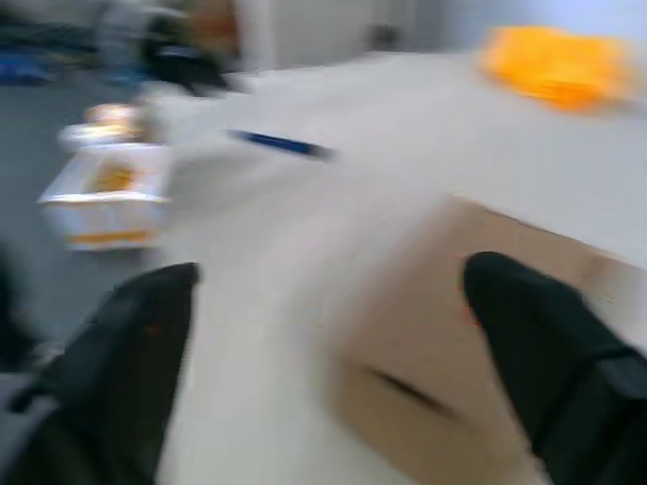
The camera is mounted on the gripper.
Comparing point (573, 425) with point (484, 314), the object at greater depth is point (484, 314).
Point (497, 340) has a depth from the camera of 8.5 centimetres.
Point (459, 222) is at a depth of 24.6 centimetres.
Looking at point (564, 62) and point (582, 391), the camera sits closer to point (582, 391).
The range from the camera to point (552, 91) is 59.1 centimetres.
